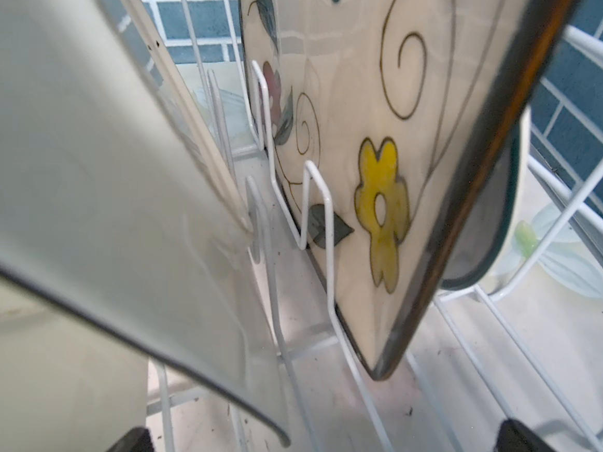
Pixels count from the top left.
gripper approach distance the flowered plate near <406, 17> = 0.035 m
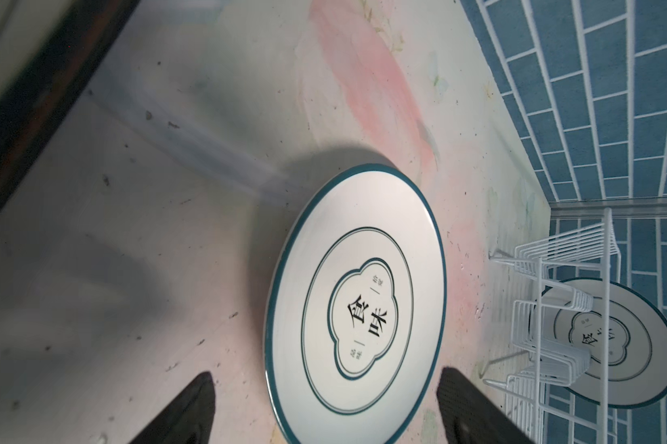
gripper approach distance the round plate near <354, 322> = 0.080 m
